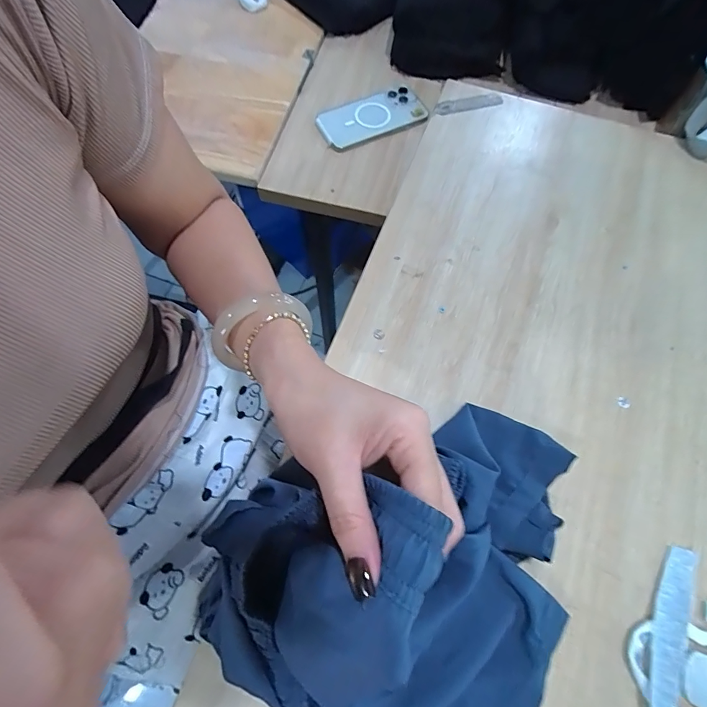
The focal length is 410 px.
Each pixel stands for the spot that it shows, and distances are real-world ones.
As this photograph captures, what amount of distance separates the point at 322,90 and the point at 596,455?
0.628 m

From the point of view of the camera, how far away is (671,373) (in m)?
0.429

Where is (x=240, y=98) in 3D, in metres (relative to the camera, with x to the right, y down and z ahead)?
(-0.176, -0.396, 0.634)

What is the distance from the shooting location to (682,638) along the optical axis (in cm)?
32.9

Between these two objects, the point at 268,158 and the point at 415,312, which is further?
the point at 268,158

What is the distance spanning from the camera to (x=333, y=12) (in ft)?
2.267

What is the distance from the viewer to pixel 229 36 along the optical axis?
0.701 metres

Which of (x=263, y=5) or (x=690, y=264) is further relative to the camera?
(x=263, y=5)

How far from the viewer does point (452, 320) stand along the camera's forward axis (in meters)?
0.451

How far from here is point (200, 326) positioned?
17.01 inches

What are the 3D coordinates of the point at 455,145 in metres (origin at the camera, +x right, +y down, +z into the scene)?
(0.141, -0.289, 0.566)

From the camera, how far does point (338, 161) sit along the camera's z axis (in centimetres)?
59.7

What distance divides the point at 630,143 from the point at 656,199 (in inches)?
3.73

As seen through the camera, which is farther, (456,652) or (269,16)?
(269,16)

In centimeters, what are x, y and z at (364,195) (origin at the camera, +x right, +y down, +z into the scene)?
(1.5, -22.0, 56.9)

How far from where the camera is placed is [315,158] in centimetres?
60.8

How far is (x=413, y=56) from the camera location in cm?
65.2

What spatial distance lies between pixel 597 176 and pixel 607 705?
0.549 meters

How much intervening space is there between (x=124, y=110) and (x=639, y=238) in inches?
21.26

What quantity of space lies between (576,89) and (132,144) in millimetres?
693

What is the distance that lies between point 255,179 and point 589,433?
517mm

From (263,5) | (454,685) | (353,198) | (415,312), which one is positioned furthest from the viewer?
(263,5)

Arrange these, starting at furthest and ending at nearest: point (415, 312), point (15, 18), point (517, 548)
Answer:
point (415, 312) → point (517, 548) → point (15, 18)
